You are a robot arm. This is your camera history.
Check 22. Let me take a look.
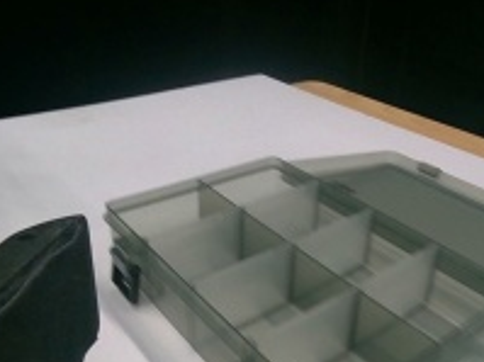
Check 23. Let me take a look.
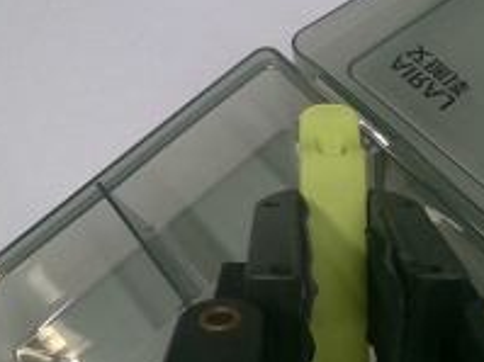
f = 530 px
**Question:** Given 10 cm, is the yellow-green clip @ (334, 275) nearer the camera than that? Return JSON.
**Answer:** {"answer": true}

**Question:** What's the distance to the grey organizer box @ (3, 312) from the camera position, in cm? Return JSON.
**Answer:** {"answer_cm": 16.3}

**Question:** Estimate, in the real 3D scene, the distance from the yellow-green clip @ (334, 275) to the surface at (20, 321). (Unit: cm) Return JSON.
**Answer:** {"answer_cm": 13.1}

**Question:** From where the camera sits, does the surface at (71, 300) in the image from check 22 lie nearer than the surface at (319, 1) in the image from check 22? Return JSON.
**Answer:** {"answer": true}

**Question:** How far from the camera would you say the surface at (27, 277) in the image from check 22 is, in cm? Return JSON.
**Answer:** {"answer_cm": 7.2}

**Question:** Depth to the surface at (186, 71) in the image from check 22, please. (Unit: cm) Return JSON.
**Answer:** {"answer_cm": 127.9}

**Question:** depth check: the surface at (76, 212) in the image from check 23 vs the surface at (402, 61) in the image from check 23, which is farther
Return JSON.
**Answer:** {"answer": "surface at (402, 61) in the image from check 23"}

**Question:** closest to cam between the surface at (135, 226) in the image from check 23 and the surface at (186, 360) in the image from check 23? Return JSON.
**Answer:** {"answer": "surface at (186, 360) in the image from check 23"}

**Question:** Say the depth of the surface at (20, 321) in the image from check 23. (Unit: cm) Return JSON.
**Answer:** {"answer_cm": 17.9}

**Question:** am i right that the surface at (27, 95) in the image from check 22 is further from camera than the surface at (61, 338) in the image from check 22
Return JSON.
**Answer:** {"answer": true}

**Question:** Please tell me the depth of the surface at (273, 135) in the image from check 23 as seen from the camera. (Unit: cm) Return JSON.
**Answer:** {"answer_cm": 19.0}

